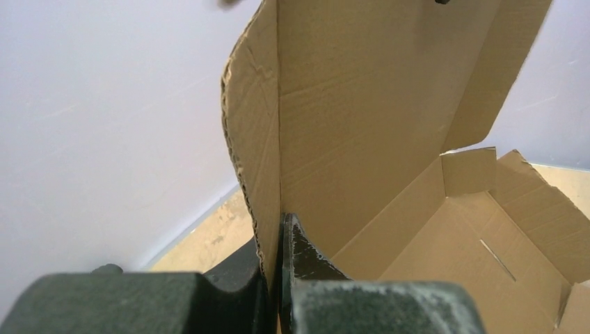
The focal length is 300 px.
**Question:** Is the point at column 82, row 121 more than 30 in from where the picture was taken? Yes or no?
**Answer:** No

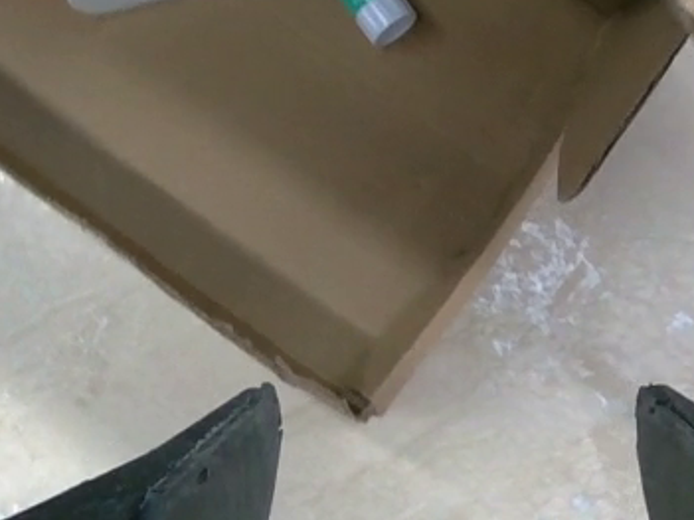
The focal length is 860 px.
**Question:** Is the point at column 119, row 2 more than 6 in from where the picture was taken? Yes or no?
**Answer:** Yes

